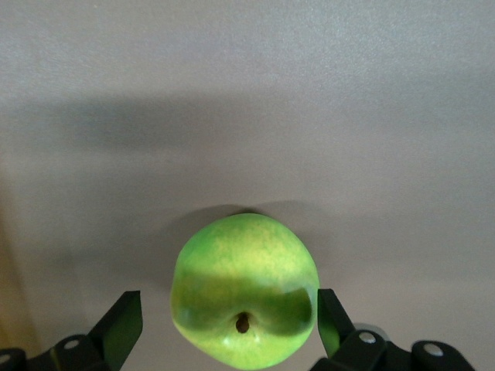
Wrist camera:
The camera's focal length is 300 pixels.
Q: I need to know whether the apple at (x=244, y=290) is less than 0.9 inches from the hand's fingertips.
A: no
